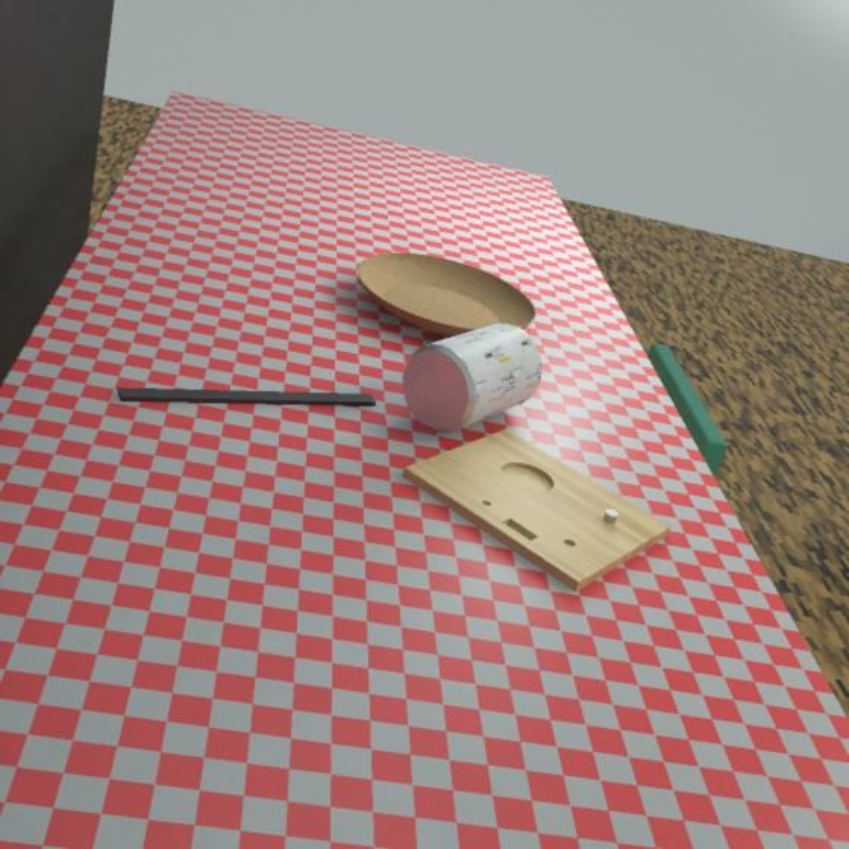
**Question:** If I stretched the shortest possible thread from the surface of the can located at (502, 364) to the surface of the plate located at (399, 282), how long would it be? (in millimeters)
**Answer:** 69 mm.

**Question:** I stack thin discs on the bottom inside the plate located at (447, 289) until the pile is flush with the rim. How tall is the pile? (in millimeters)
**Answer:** 23 mm.

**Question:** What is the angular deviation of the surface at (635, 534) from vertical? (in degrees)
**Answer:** 90°.

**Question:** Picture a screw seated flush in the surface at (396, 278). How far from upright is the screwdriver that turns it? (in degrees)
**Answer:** 25°.

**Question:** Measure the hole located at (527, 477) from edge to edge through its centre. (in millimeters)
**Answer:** 44 mm.

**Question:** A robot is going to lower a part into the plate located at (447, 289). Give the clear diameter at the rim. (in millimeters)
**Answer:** 187 mm.

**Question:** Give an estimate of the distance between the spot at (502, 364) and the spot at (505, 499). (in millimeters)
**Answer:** 135 mm.

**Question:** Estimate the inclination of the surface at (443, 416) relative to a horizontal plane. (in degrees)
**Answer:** 90°.

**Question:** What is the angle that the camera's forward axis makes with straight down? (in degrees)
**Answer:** 63°.

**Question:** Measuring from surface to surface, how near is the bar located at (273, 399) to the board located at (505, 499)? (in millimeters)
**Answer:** 88 mm.

